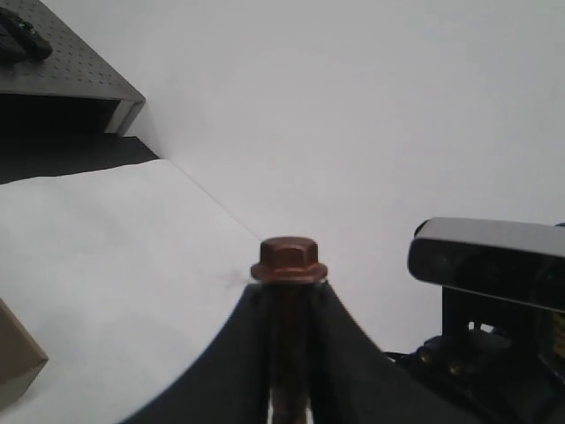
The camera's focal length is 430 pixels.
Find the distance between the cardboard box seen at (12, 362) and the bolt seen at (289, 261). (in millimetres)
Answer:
291
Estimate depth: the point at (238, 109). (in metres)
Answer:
0.692
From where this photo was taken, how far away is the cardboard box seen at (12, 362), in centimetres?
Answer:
30.7
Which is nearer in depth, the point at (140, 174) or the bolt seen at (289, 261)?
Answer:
bolt seen at (289, 261)
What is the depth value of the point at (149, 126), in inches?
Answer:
29.4
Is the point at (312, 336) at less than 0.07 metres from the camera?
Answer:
nope
